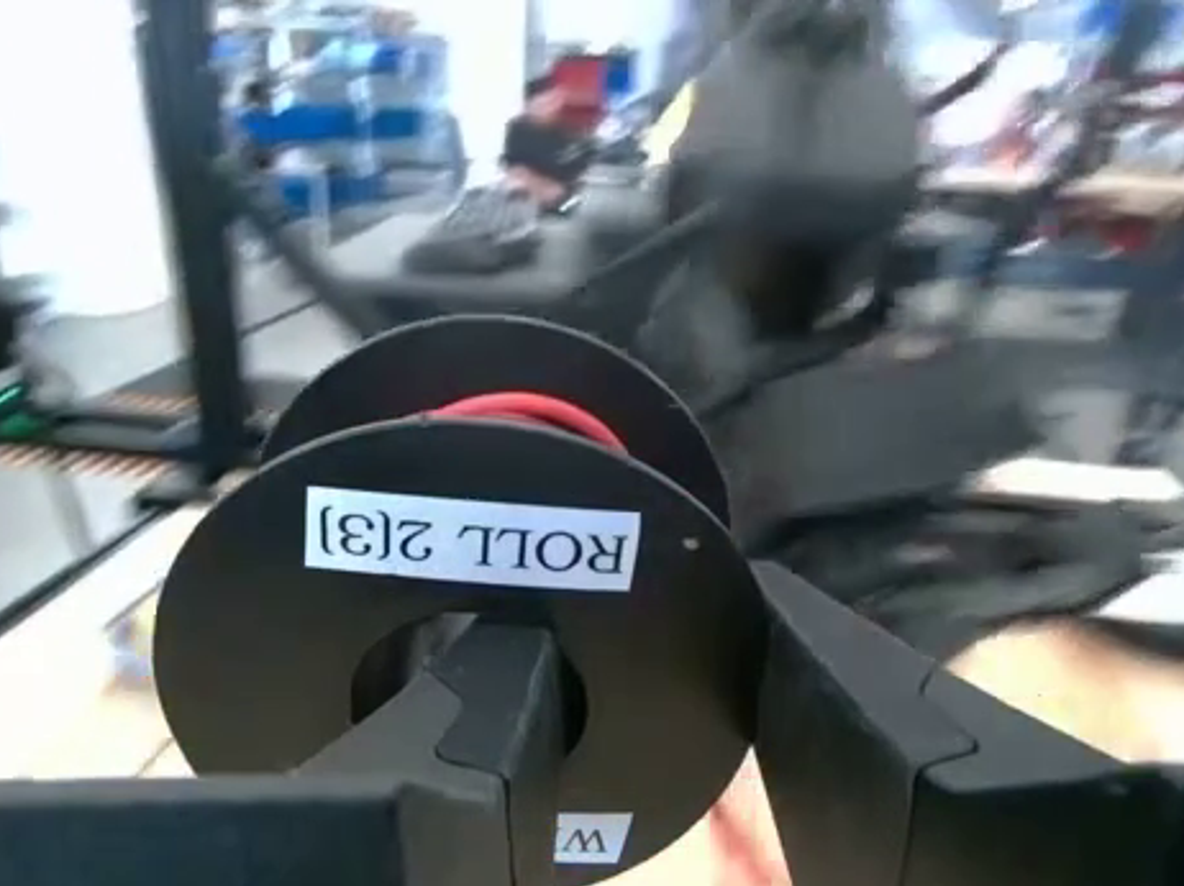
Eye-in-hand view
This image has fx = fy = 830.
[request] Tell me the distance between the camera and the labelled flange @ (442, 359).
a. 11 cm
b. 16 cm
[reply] a
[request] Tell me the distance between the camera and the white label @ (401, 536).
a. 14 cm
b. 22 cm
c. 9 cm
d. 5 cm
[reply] c
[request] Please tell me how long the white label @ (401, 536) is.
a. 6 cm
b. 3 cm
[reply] b
